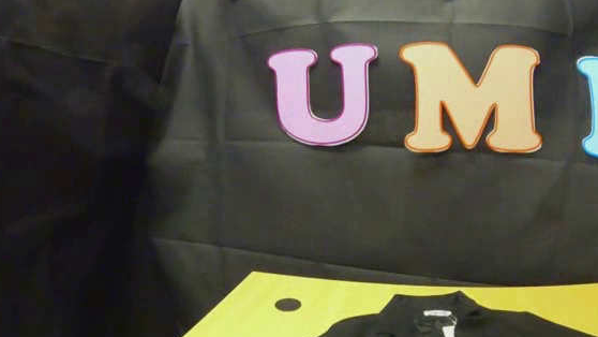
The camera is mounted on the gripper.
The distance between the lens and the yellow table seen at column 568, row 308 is 0.469 meters.
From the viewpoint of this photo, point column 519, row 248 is 0.687 meters away.
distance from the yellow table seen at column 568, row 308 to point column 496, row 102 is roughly 0.550 meters
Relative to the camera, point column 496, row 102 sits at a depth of 0.697 meters.
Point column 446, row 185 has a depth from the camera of 0.755 meters.
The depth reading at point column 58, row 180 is 0.580 meters.
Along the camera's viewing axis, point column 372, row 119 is 0.813 meters out.
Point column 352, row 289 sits 0.647 meters from the camera.
